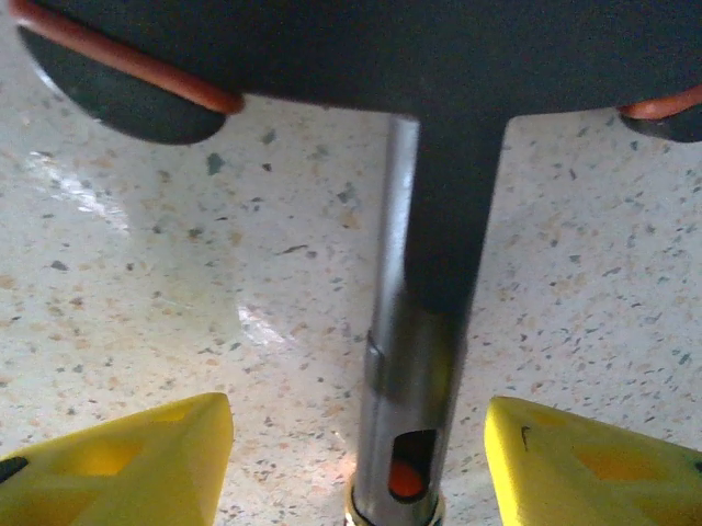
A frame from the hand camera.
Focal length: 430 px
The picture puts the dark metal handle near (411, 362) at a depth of 3.4 inches.
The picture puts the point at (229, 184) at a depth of 3.4 inches.
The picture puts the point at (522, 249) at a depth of 4.2 inches.
